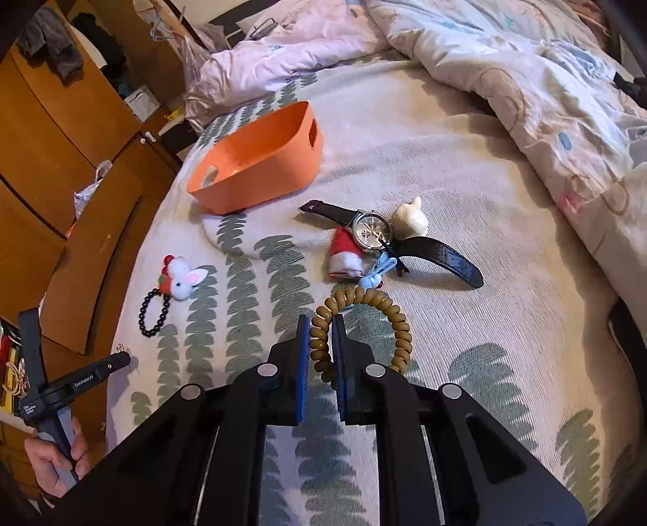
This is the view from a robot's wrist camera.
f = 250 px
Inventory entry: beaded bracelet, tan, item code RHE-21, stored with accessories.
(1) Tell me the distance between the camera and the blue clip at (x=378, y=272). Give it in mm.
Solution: 195 mm
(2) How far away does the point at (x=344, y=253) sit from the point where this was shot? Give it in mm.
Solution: 203 mm
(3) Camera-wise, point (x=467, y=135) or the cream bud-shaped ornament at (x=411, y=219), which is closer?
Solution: the cream bud-shaped ornament at (x=411, y=219)
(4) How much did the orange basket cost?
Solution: I can't tell its price from a photo.
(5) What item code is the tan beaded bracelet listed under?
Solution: RHE-21
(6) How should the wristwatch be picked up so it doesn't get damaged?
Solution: Gently by the strap, avoiding the glass
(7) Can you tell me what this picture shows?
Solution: A black gripper reaches over a bed with a leaf-patterned cover, where an orange basket, a watch, a beaded bracelet and some small trinkets are laid out.
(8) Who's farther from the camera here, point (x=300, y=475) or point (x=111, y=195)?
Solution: point (x=111, y=195)
